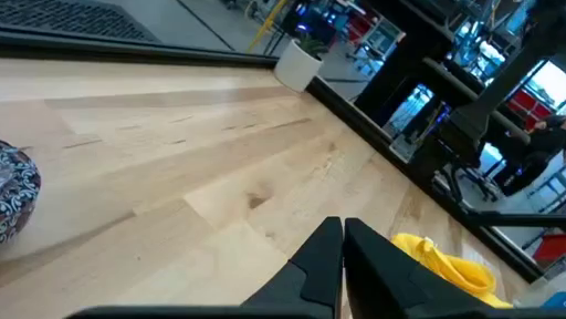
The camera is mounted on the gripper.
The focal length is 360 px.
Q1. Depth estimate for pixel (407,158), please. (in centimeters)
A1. 72.3 centimeters

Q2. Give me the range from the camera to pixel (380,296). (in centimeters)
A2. 6.7 centimeters

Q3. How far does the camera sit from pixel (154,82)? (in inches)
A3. 17.2 inches

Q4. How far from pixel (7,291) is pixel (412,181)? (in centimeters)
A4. 65.7 centimeters

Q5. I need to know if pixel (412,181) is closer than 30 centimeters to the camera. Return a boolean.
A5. False

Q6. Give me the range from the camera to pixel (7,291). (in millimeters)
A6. 187 millimeters

